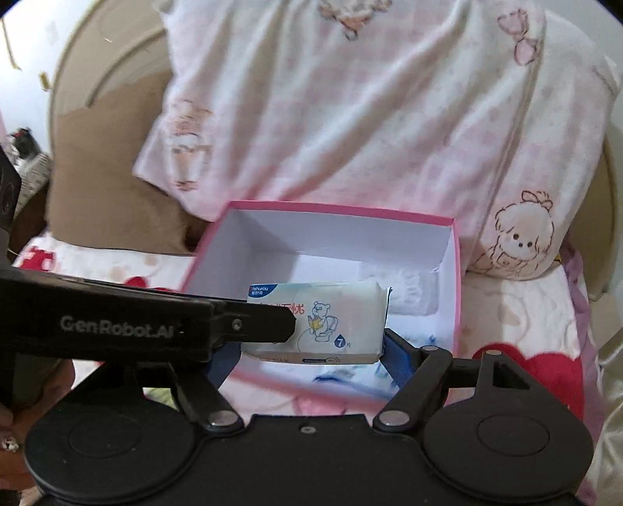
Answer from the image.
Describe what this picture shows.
A black gripper holds a small white pack with a cartoon bear on it over an open white box with pink edges, with pillows and a patterned pink and white cloth behind.
Depth to the spot at (338, 196), please. [millimetres]
369 mm
Say the depth of the wipes pack at (317, 325). [millimetres]
131 mm
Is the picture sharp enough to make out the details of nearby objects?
Yes, mostly clear
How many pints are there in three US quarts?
There are six pints in three US quarts.
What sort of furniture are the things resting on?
A bed with patterned bedding
How far is the spot at (157, 258) from where the picture was taken, in millimetres?
473 mm
how about the pink box at (456, 280), is it farther than 600 mm from the camera
No
